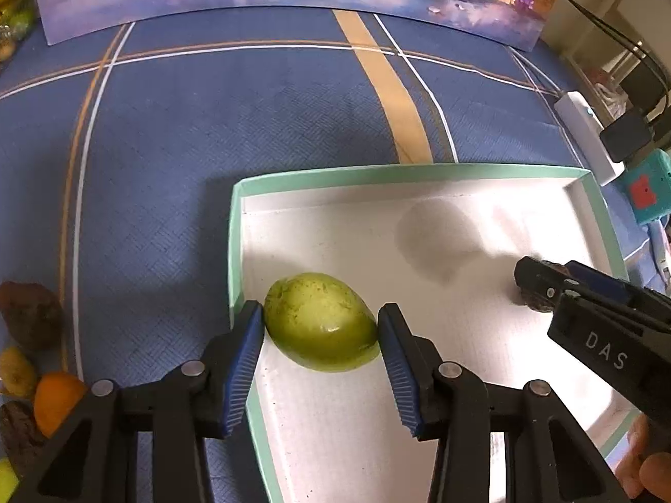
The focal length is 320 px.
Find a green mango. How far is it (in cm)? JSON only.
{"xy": [316, 319], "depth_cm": 10.7}
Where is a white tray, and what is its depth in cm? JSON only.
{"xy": [433, 238], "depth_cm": 17.3}
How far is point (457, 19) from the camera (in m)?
0.277
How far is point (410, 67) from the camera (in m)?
0.228
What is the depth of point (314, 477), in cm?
11.4
